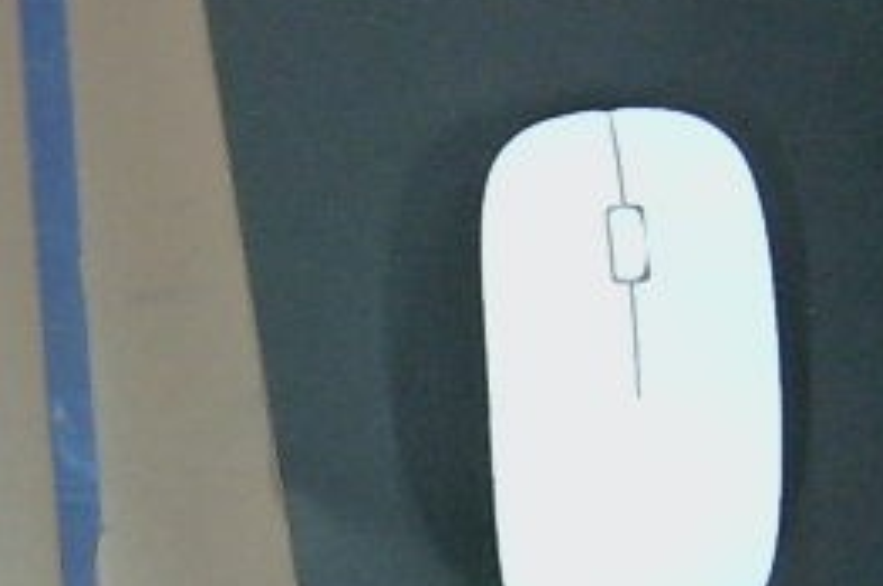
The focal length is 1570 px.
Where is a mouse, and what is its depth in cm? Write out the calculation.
Position in the image: (628, 274)
Edges: (486, 390), (779, 372)
Size in the image = sqrt((779 - 486)^2 + (390 - 372)^2) = 294 px
Actual size: about 5.8 cm
Depth = focal length * actual size / size in the image = 1570 * 5.8 / 294 = 31.0 cm
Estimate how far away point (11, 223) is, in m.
0.33
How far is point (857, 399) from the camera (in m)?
0.33
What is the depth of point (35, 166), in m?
0.33
